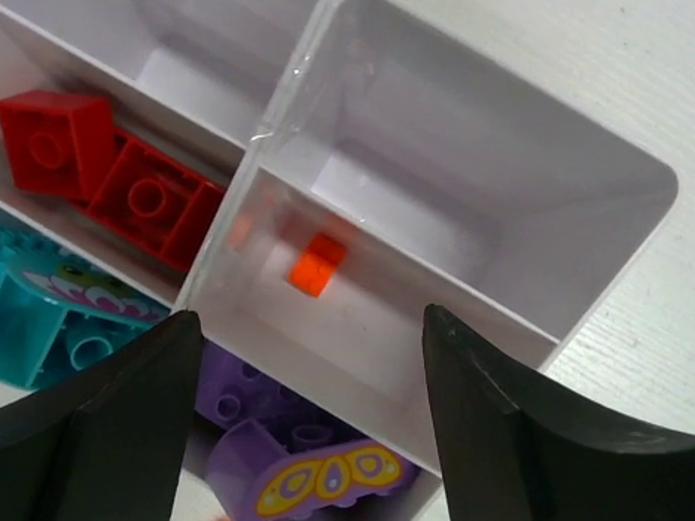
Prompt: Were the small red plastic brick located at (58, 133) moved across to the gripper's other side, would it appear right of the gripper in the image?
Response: Yes.

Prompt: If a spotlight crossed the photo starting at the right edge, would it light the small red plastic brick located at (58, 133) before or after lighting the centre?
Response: After.

